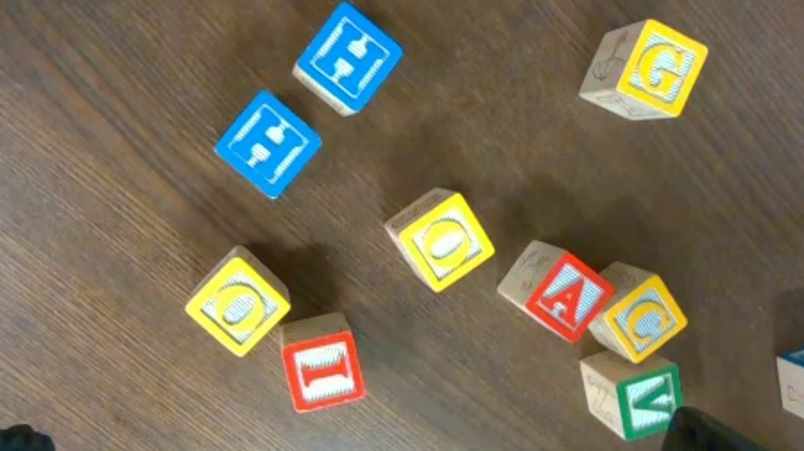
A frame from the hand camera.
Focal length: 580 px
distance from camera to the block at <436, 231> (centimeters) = 23
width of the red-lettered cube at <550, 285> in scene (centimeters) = 4
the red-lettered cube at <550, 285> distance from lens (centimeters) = 24
